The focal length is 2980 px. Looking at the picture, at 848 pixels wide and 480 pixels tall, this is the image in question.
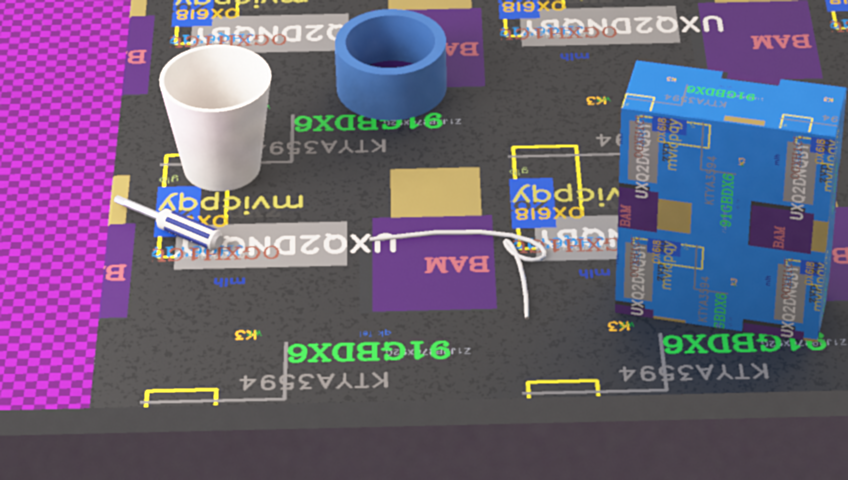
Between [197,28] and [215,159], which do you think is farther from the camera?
[197,28]

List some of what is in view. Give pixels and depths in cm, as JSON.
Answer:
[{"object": "box", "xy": [727, 199], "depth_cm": 222.0}]

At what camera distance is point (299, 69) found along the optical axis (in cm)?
257.0

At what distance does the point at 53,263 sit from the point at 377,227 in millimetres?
1108

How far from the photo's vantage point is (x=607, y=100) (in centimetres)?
252.8

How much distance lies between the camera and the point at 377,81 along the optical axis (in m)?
2.49

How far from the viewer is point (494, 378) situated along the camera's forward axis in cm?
226.3

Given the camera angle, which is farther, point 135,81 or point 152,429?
point 135,81

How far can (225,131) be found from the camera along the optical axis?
7.848 feet

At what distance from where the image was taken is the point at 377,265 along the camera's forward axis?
2368 mm

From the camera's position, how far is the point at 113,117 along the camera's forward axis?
365.1 centimetres

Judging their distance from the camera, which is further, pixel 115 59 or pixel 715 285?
pixel 115 59

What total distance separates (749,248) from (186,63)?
50.4 centimetres

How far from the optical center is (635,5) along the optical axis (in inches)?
103.70

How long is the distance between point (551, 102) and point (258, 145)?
265 mm

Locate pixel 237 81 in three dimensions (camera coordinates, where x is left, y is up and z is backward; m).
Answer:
(0.154, 0.131, -2.453)

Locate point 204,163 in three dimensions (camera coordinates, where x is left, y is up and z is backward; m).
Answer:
(0.178, 0.062, -2.421)

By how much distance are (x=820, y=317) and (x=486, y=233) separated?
28.4 centimetres
